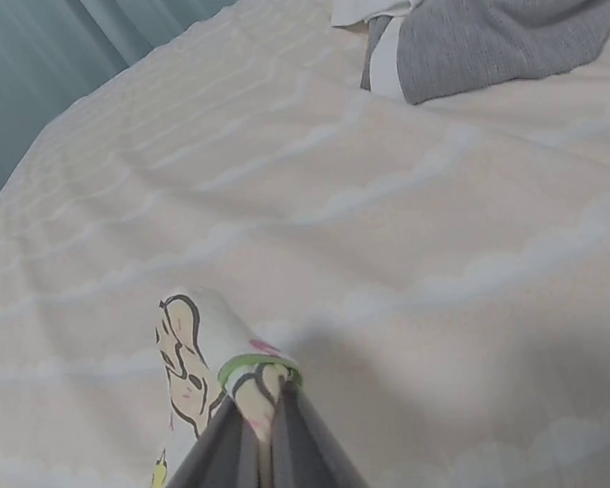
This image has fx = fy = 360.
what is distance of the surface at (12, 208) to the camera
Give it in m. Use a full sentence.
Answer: The range from the camera to the surface at (12, 208) is 0.555 meters.
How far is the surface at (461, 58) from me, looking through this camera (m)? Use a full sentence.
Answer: The surface at (461, 58) sits 0.219 meters from the camera.
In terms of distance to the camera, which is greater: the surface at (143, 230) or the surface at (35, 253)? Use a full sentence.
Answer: Seen from the camera, of the surface at (143, 230) and the surface at (35, 253) the further one is the surface at (35, 253).
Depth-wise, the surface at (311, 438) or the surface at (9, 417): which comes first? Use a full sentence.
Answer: When the surface at (311, 438) and the surface at (9, 417) are compared by distance to the camera, the closer is the surface at (311, 438).
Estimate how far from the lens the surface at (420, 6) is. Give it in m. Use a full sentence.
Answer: The camera sees the surface at (420, 6) at a depth of 0.249 meters.
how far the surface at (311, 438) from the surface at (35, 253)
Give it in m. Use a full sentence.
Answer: The straight-line distance between the surface at (311, 438) and the surface at (35, 253) is 0.438 meters.
